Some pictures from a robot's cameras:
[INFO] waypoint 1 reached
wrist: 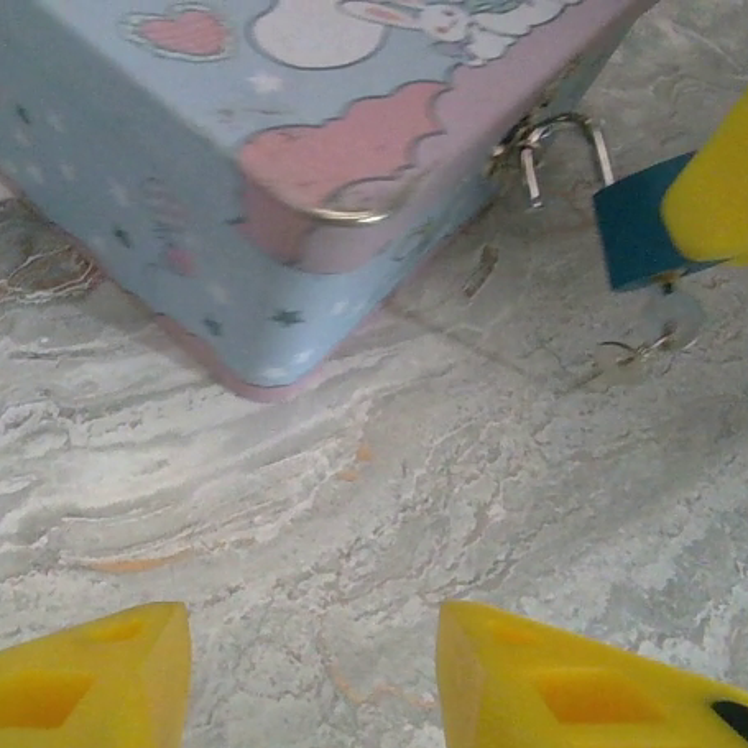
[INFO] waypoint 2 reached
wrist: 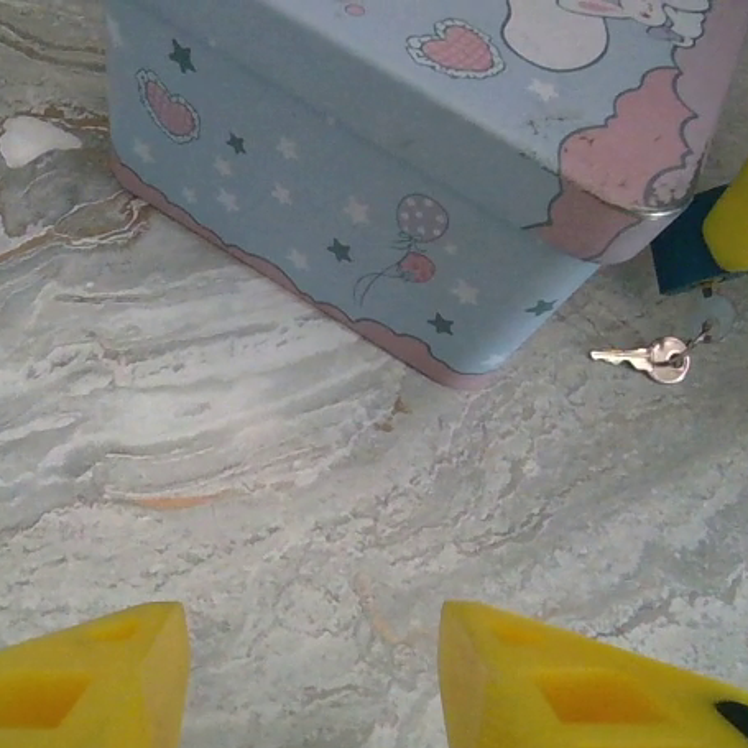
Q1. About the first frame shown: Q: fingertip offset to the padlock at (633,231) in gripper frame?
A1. In gripper coordinates, the offset from the fingertips to the padlock at (633,231) is 0.073 m right, 0.043 m up and 0.080 m forward.

